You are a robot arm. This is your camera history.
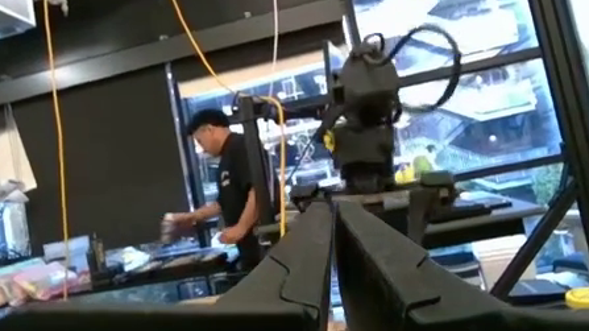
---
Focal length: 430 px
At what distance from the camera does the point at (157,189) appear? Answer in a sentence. The distance from the camera to the point at (157,189) is 3.23m.
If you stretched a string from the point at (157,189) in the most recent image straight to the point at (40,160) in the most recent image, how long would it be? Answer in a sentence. The point at (157,189) in the most recent image and the point at (40,160) in the most recent image sit about 1.01m from each other.
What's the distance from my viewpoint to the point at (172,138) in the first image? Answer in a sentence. From the look of it, the point at (172,138) in the first image is 3.24m from the camera.
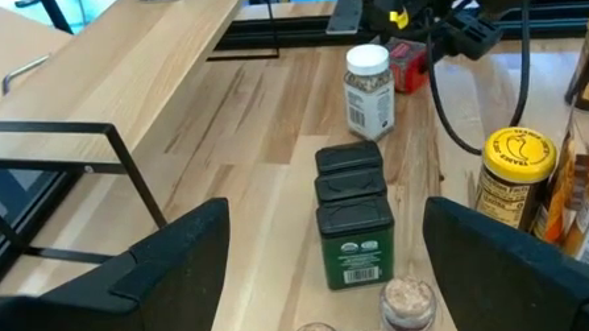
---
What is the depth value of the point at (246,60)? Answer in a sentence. Seen from the camera, the point at (246,60) lies at a depth of 0.71m.
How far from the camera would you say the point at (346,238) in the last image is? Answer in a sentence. The point at (346,238) in the last image lies at roughly 0.33m from the camera.
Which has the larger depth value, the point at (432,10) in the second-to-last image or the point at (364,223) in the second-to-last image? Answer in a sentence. Out of the point at (432,10) in the second-to-last image and the point at (364,223) in the second-to-last image, the one further from the camera is the point at (432,10) in the second-to-last image.
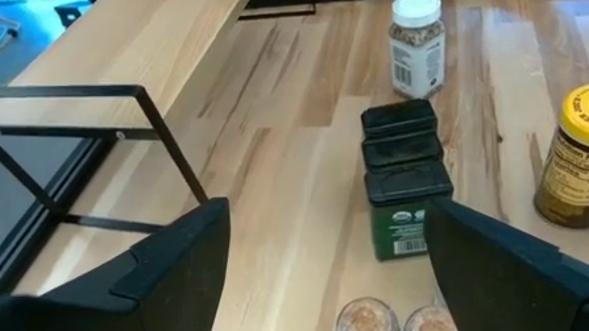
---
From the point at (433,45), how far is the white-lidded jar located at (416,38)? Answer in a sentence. The real-world distance between the point at (433,45) and the white-lidded jar located at (416,38) is approximately 0.02m.
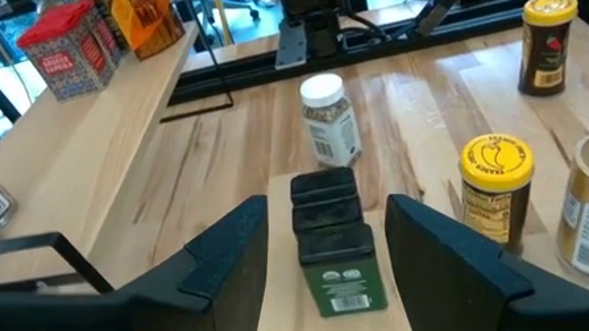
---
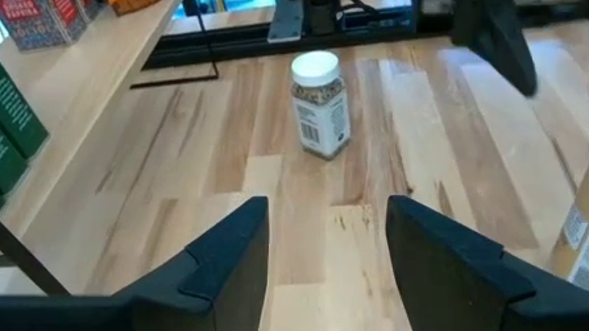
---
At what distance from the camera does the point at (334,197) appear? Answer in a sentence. Along the camera's viewing axis, the point at (334,197) is 0.43m out.
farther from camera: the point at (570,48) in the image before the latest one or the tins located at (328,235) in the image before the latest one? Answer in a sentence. Measured from the camera, the farther of the point at (570,48) in the image before the latest one and the tins located at (328,235) in the image before the latest one is the point at (570,48) in the image before the latest one.
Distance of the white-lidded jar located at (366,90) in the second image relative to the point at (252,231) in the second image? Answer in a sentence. The point at (252,231) in the second image and the white-lidded jar located at (366,90) in the second image sit about 0.19m from each other.
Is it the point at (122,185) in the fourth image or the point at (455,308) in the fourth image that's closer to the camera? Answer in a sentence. In the comparison between the point at (122,185) in the fourth image and the point at (455,308) in the fourth image, the closer to the camera is the point at (455,308) in the fourth image.
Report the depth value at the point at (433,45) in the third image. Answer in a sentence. Along the camera's viewing axis, the point at (433,45) in the third image is 0.42m out.
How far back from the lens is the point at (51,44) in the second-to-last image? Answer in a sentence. The point at (51,44) in the second-to-last image is at a depth of 0.44m.
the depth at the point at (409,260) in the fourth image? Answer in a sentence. Relative to the camera, the point at (409,260) in the fourth image sits at a depth of 0.09m.
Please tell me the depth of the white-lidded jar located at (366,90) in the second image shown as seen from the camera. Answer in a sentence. The distance from the camera to the white-lidded jar located at (366,90) in the second image shown is 0.46m.
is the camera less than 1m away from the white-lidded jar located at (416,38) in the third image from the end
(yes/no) yes
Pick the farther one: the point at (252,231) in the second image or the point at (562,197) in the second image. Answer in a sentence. Given the point at (252,231) in the second image and the point at (562,197) in the second image, the farther one from the lens is the point at (252,231) in the second image.
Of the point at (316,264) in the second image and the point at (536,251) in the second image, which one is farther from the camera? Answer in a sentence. Of the point at (536,251) in the second image and the point at (316,264) in the second image, the one sitting further away is the point at (316,264) in the second image.
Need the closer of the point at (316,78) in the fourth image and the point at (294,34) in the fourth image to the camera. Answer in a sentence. The nearer to the camera, of the point at (316,78) in the fourth image and the point at (294,34) in the fourth image, is the point at (316,78) in the fourth image.
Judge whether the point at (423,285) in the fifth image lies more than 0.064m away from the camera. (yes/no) yes
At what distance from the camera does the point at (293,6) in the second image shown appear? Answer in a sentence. Looking through the camera, the point at (293,6) in the second image shown is about 0.83m away.
